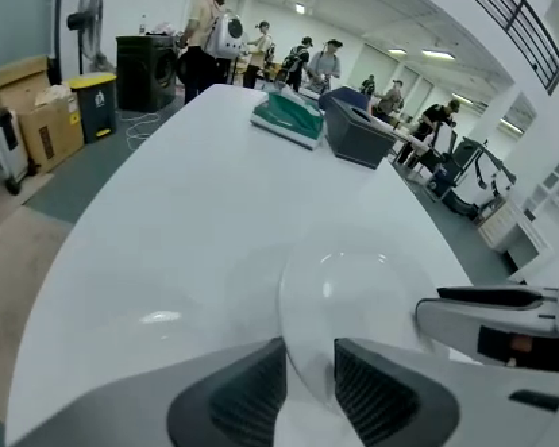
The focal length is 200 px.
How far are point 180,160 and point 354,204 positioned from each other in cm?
29.4

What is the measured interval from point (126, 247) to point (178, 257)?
0.056m

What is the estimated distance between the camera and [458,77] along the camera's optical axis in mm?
3619

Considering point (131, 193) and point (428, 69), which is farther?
point (428, 69)

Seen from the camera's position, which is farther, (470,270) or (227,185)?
(470,270)

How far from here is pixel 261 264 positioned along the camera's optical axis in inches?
8.38

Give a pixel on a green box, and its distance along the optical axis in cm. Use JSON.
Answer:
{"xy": [289, 115], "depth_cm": 43.6}

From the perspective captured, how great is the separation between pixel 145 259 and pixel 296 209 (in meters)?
0.195

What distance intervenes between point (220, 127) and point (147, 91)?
2302 millimetres

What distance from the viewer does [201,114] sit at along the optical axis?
1.458ft

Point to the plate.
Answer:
(344, 292)

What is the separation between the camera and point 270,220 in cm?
26.2

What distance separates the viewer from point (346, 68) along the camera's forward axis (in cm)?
523.9

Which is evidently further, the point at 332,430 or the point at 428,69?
the point at 428,69

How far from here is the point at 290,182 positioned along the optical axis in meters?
0.335

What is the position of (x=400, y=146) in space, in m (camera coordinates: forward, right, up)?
(3.206, 2.125, 1.434)

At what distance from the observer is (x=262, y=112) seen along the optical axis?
42.8 cm

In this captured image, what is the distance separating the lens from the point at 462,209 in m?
2.460

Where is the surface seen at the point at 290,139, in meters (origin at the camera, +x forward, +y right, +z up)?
(0.450, 0.023, 0.190)

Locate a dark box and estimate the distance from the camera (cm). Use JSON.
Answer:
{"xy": [355, 131], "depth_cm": 41.7}
